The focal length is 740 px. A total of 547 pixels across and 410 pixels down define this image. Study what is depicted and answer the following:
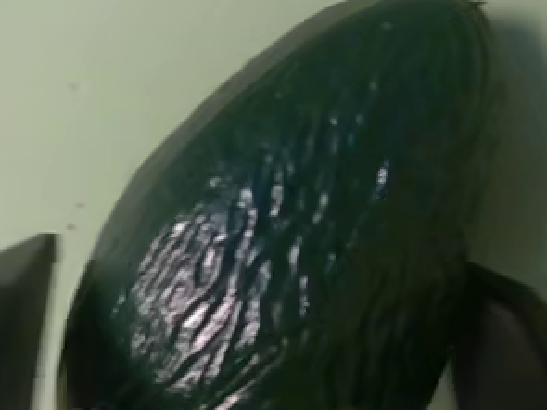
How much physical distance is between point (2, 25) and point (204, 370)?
90 mm

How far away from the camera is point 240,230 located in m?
0.085

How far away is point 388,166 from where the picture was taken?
86mm

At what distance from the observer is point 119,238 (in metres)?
0.094

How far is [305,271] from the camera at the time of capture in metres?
0.085

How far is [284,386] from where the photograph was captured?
86 millimetres

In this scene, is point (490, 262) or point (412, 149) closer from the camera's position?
point (412, 149)

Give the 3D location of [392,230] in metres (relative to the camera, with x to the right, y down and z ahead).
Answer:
(0.013, 0.003, 0.088)

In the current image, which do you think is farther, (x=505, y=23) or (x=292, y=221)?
(x=505, y=23)

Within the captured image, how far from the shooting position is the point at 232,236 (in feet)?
0.278

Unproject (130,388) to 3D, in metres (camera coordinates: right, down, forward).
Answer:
(-0.018, 0.023, 0.089)

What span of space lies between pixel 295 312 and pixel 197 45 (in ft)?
0.199

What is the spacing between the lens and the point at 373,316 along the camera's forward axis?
0.089 m

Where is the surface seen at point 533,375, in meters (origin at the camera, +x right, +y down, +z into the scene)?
(0.031, 0.021, 0.093)

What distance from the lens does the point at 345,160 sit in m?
0.085

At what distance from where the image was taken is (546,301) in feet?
0.363

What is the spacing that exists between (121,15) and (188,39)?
0.045ft

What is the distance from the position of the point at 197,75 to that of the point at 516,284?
0.206ft

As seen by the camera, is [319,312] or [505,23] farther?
[505,23]

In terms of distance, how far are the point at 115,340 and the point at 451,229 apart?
0.044 m

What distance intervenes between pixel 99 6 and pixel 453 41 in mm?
69
